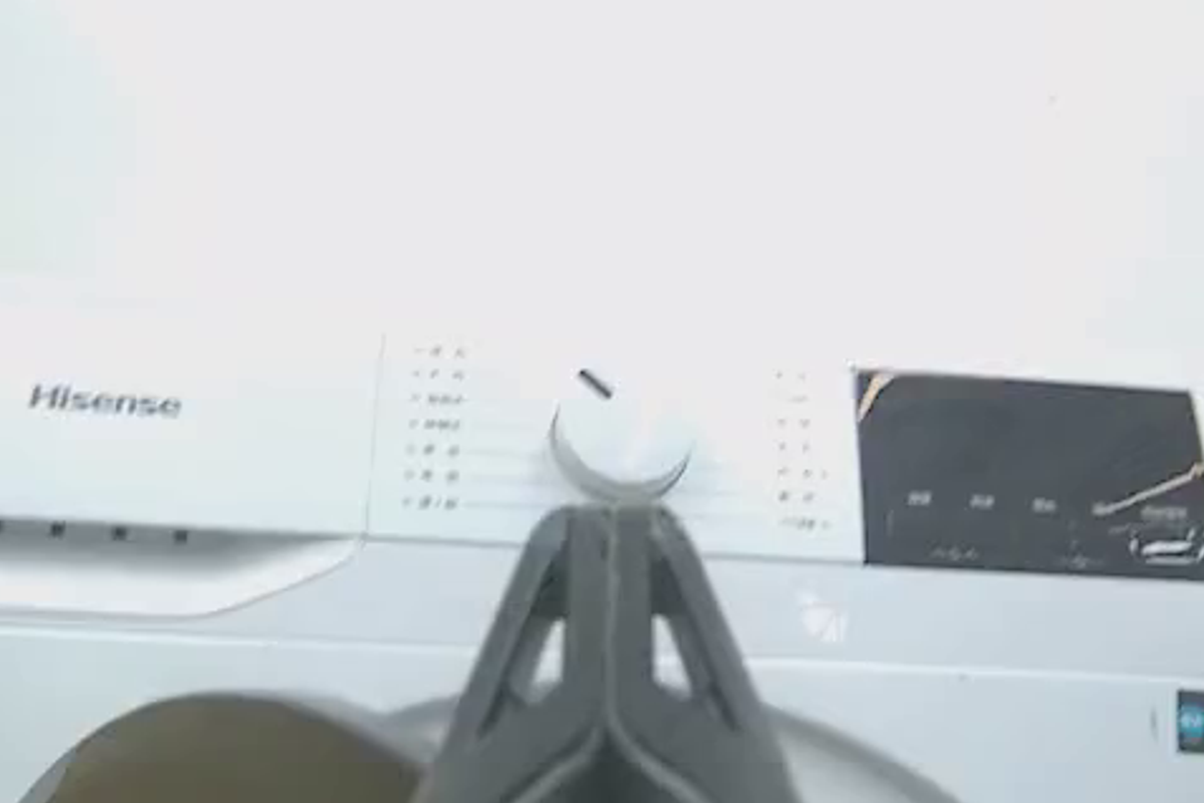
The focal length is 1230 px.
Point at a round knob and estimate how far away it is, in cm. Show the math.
Position in the image: (622, 450)
Endpoints: (557, 417), (679, 478)
Size in pixels = sqrt((679 - 557)^2 + (478 - 417)^2) = 136 px
True size: about 5.4 cm
Distance from the camera = focal length * true size / size in pixels = 1230 * 5.4 / 136 = 48.8 cm
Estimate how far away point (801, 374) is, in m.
0.525
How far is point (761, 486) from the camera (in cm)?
50.7
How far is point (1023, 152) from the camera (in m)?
0.977
